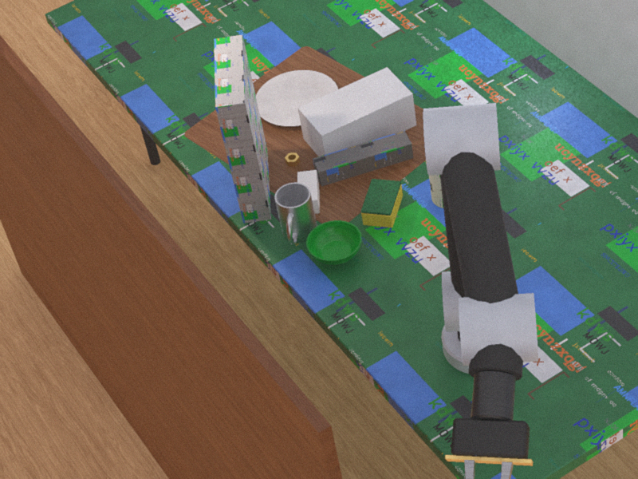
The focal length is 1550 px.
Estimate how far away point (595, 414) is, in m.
2.583
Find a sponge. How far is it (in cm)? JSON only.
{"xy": [382, 203], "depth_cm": 294.3}
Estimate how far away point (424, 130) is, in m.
2.350
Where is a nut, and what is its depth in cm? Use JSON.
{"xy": [293, 158], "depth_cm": 311.8}
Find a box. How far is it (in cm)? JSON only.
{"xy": [358, 113], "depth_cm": 306.0}
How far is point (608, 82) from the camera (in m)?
3.099
